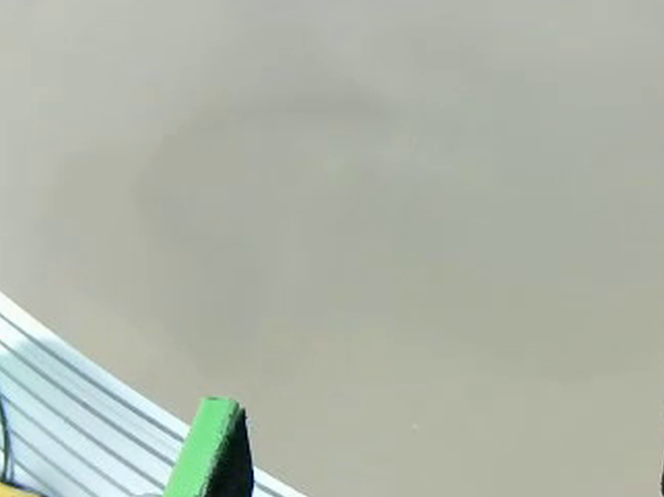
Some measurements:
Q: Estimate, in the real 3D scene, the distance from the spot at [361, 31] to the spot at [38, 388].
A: Roughly 58.6 cm.
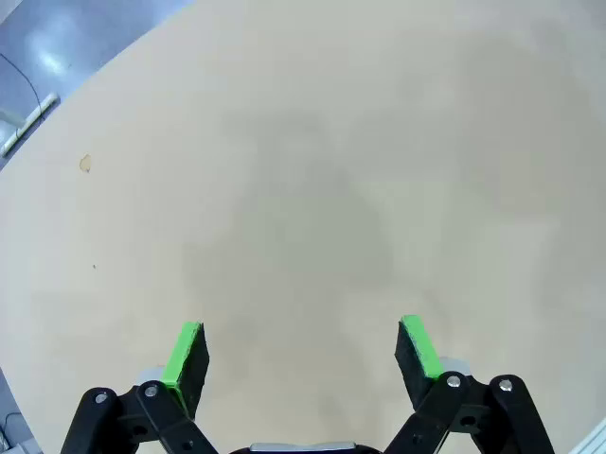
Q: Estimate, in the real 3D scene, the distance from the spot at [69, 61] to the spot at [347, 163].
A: Roughly 200.8 cm.
